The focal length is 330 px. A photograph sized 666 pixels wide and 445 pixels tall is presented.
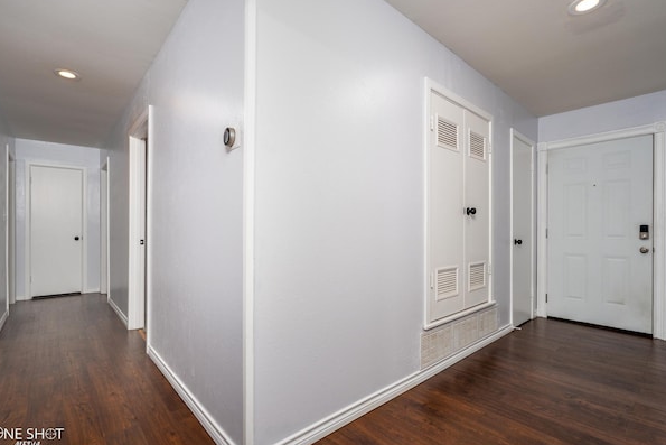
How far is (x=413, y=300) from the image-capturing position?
7.41 ft

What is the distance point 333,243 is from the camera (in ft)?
5.78

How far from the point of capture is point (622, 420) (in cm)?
187

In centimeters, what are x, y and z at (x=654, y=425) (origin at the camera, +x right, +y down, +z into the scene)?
(177, 112, 183)

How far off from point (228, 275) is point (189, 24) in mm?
1587

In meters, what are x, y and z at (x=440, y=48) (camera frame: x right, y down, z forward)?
(0.81, -1.31, 2.55)

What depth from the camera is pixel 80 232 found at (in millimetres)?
5493

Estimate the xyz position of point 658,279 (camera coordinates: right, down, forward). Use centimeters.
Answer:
(328, 58, 337)

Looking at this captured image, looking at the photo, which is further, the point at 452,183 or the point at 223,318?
the point at 452,183

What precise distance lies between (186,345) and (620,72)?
415 cm

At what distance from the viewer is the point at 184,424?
178cm

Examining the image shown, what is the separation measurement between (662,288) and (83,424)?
16.2 feet

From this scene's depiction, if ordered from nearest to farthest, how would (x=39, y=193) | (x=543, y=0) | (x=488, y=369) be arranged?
1. (x=543, y=0)
2. (x=488, y=369)
3. (x=39, y=193)

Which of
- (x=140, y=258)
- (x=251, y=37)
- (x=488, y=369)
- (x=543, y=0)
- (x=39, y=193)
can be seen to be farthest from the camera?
(x=39, y=193)

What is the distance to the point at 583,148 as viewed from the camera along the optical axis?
386 cm

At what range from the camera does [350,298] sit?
186 cm

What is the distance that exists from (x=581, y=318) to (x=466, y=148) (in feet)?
8.71

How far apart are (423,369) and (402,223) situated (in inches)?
41.4

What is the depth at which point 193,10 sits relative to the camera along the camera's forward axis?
2.00m

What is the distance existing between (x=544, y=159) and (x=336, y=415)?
389 cm

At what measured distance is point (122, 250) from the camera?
12.3 ft

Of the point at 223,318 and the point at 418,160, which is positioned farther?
the point at 418,160

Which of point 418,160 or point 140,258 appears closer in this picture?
point 418,160
